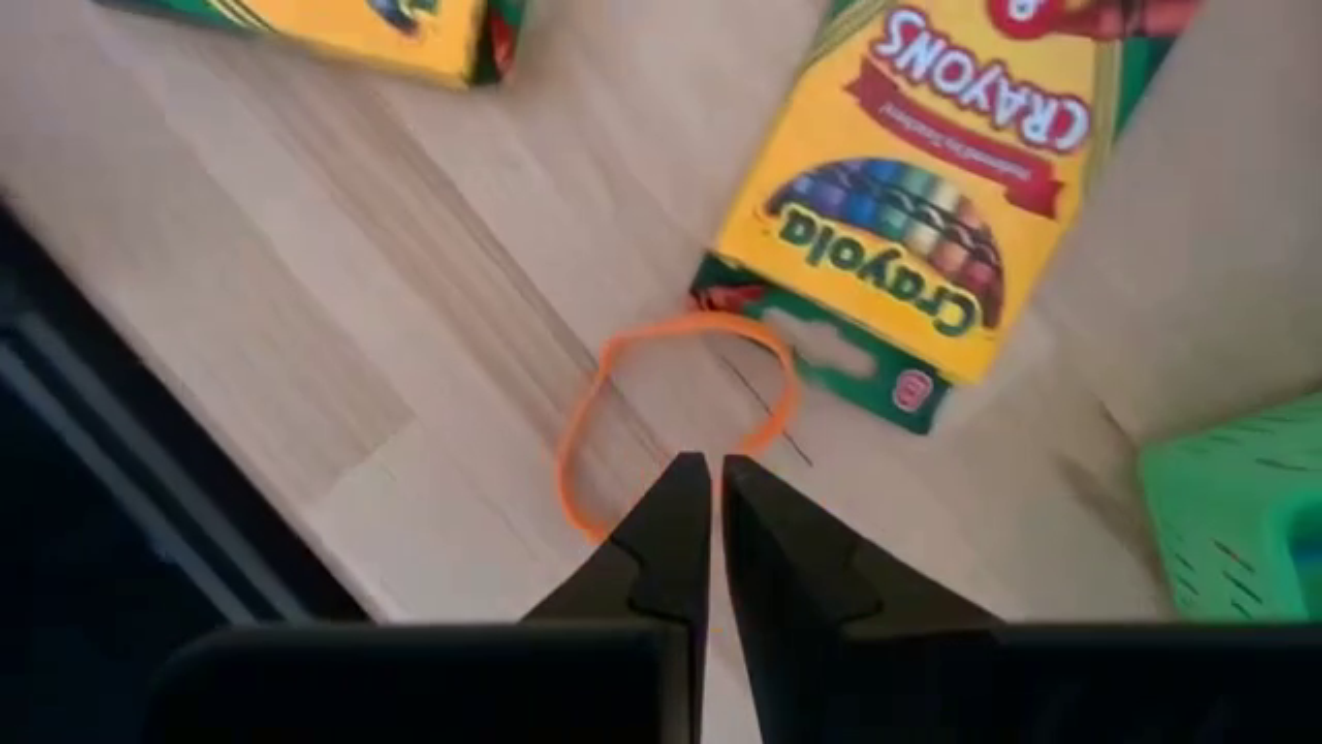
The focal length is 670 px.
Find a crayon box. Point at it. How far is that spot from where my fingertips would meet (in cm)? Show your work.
Where the fingertips would meet: at (722, 483), depth ≈ 10.9 cm
Crayon box: at (957, 112), depth ≈ 14.8 cm
Forward = object depth − fingertip depth = 14.8 − 10.9 = 3.9 cm
Right of the fingertips ≈ 5.6 cm
Down from the fingertips ≈ -7.5 cm
Total distance = √(forward² + right² + down²) = √(3.9² + 5.6² + (-7.5)²) = 10.1 cm
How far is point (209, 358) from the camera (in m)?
0.176
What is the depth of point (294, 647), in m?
0.034
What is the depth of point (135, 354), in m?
0.179
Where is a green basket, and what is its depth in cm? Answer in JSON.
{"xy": [1232, 478], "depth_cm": 13.6}
